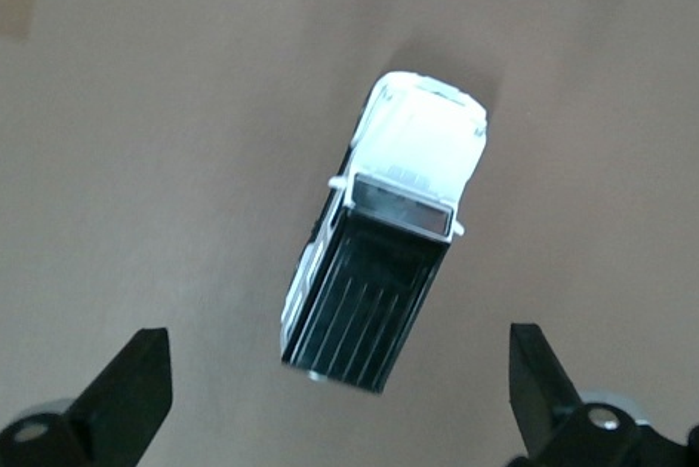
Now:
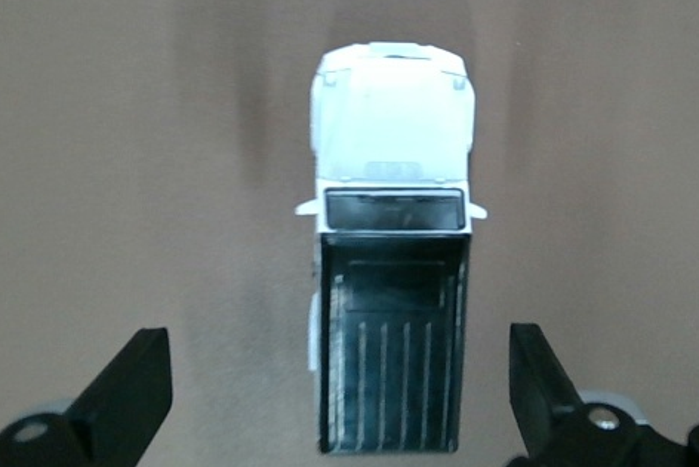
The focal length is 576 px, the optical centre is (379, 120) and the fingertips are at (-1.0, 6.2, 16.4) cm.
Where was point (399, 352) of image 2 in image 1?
[368, 308]
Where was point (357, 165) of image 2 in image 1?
[385, 164]
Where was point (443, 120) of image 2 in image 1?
[457, 152]
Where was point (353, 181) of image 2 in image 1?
[377, 174]
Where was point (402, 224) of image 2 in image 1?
[403, 219]
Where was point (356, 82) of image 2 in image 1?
[406, 103]
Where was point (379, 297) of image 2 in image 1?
[369, 265]
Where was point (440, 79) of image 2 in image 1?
[467, 124]
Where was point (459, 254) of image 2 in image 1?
[437, 254]
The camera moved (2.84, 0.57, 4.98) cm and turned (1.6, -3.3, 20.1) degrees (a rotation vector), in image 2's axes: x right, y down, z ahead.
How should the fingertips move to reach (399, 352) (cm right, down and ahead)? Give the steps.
In image 1: (368, 308)
Lens distortion: small
Without the rotation = (368, 308) rotated by (-1.6, 3.3, -20.1) degrees = (470, 313)
Shift in x = 470 - 399 = 71 px
Pixels from centre = 470 - 379 = 91 px
Depth = (focal length * move right - pixels from centre * move ahead) / shift = (576 * 2.84 - 91 * 4.98) / 71 = (1635.84 - 453.18) / 71 = 1182.66 / 71 = 16.7 cm
Right of the camera = (x - centre x) * depth / focal length = (399 - 379) * 16.7 / 576 = 0.6 cm
Down from the camera = (y - centre y) * depth / focal length = (352 - 120) * 16.7 / 576 = 6.7 cm
Offset = (right, down, depth) - fingertips = (0.6, 6.7, 16.7) - (-1.0, 6.2, 16.4) = (1.6, 0.5, 0.3) cm
Is that point where the fingertips would close? yes
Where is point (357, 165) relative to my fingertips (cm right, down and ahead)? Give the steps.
In image 1: (385, 164)
Lens distortion: small
Without the rotation = (385, 164) rotated by (-1.6, 3.3, -20.1) degrees = (435, 169)
Shift in x = 435 - 357 = 78 px
Pixels from centre = 435 - 379 = 56 px
Depth = (focal length * move right - pixels from centre * move ahead) / shift = (576 * 2.84 - 56 * 4.98) / 78 = (1635.84 - 278.88) / 78 = 1356.96 / 78 = 17.4 cm
Right of the camera = (x - centre x) * depth / focal length = (357 - 379) * 17.4 / 576 = -0.7 cm
Down from the camera = (y - centre y) * depth / focal length = (165 - 120) * 17.4 / 576 = 1.4 cm
Offset = (right, down, depth) - fingertips = (-0.7, 1.4, 17.4) - (-1.0, 6.2, 16.4) = (0.3, -4.8, 1.0) cm
Is that point where the fingertips would close? no
